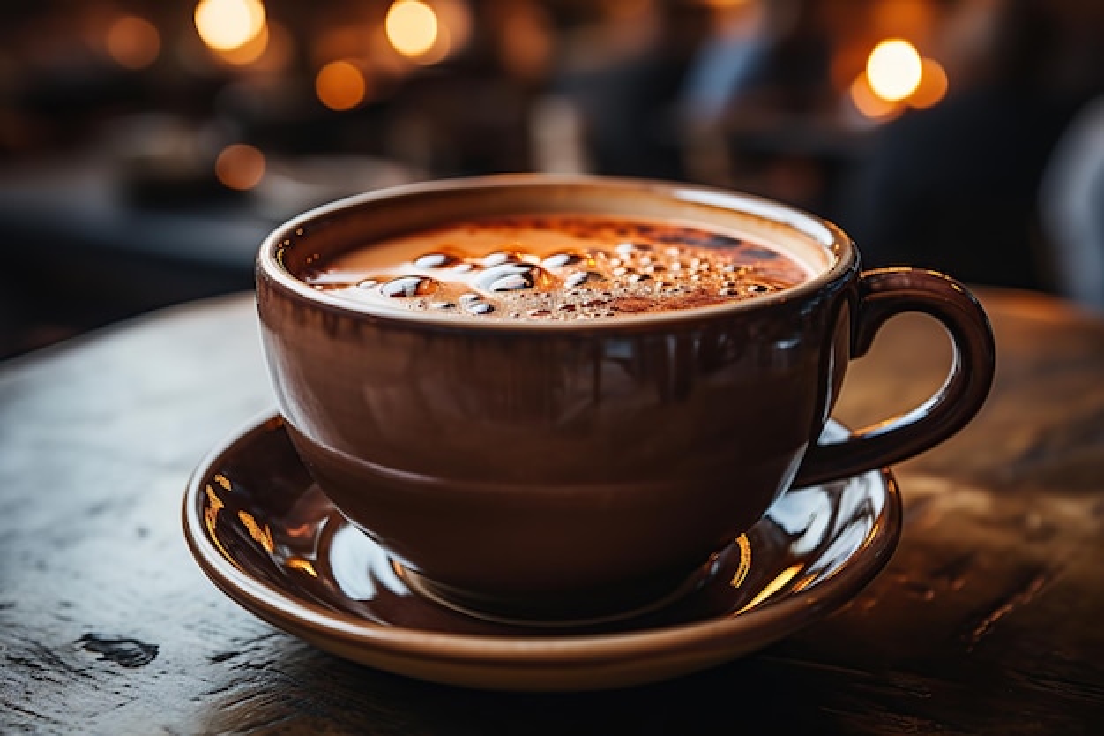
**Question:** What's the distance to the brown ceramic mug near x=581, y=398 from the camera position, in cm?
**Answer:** 31.2 cm

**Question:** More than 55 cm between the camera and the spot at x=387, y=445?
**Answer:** No

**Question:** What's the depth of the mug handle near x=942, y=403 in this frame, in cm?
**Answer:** 35.1 cm

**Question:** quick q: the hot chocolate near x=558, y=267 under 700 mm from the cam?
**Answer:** Yes

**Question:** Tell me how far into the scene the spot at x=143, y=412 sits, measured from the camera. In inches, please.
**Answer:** 18.1 in

